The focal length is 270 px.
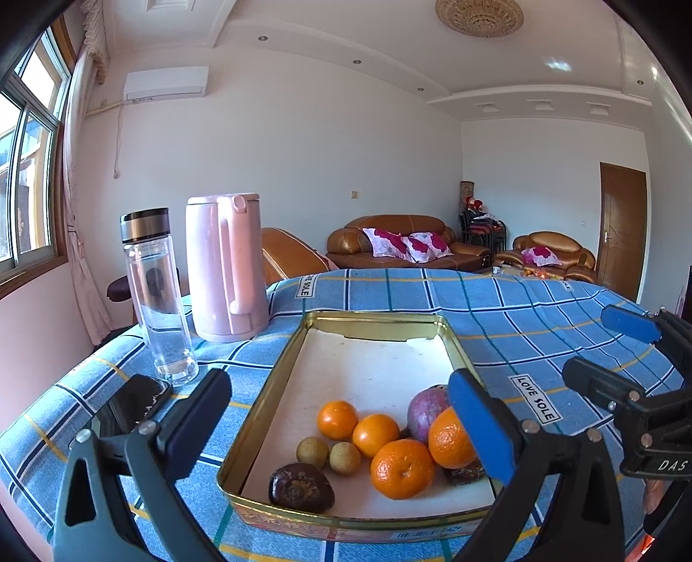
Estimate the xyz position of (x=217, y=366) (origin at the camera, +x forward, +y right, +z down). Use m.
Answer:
(0.318, -0.161, 0.094)

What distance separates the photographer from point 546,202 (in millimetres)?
2955

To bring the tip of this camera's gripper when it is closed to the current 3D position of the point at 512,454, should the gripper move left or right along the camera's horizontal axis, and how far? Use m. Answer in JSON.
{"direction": "right", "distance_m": 0.051}

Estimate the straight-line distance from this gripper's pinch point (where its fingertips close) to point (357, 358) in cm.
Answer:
21.2

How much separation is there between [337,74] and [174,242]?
261.1 centimetres

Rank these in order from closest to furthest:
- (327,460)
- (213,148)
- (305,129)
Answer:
(327,460), (213,148), (305,129)

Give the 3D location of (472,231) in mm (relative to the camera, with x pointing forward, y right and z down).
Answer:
(3644, 2069, -997)

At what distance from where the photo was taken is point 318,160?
256.7cm

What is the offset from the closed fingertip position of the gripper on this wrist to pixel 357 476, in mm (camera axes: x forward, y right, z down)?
(40, 15, 105)

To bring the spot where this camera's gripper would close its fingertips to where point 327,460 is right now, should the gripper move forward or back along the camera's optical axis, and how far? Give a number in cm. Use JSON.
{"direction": "forward", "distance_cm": 4.8}

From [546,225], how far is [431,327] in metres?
4.25

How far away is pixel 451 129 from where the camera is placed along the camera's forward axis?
365.6 cm

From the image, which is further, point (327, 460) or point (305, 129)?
point (305, 129)

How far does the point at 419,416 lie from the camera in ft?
0.61

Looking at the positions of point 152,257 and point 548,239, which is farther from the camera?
point 548,239

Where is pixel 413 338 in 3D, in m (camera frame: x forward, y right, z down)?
(0.370, 0.108, 0.062)

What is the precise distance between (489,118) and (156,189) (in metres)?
4.99

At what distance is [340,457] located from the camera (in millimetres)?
170

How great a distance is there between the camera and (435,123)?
342.1 centimetres

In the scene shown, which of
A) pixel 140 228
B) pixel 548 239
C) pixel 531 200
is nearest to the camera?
pixel 140 228

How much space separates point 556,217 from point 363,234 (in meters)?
3.12

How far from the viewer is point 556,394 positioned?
228mm

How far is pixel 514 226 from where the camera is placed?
3.52 m

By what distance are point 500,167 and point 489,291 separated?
440.8cm

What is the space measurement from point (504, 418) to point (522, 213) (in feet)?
15.07

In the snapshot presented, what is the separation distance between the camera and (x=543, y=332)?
14.69 inches

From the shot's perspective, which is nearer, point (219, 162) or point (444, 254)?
point (219, 162)
